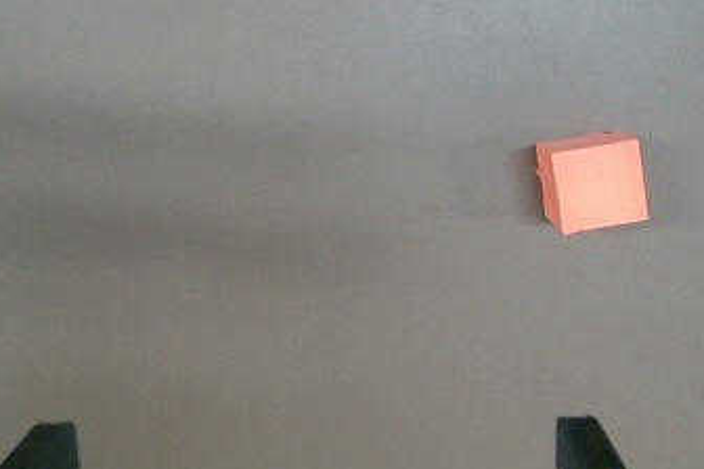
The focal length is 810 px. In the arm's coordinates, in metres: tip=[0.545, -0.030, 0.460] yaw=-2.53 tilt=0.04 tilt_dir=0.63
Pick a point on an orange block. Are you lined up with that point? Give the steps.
Orange block: at (589, 174)
Spot straight below the gripper: (379, 142)
Gap right in the image ≈ 0.146 m
Gap up in the image ≈ -0.016 m
Image right, in the arm's axes = (cos(yaw), sin(yaw)) = (cos(-2.53), sin(-2.53)) = (-0.819, -0.574)
Image up, in the arm's axes = (-sin(yaw), cos(yaw)) = (0.574, -0.819)
Move = gap right × image right + gap up × image up = 0.146 × (-0.819, -0.574) + (-0.016) × (0.574, -0.819) = (-0.129, -0.071) m
Goal = tip + move = (0.545, -0.030) + (-0.129, -0.071) = (0.416, -0.101) m
Distance to move = √((-0.129)² + (-0.071)²) = 0.147 m
Lined up (within 0.02 m)? 0.147 ≥ 0.02, so no
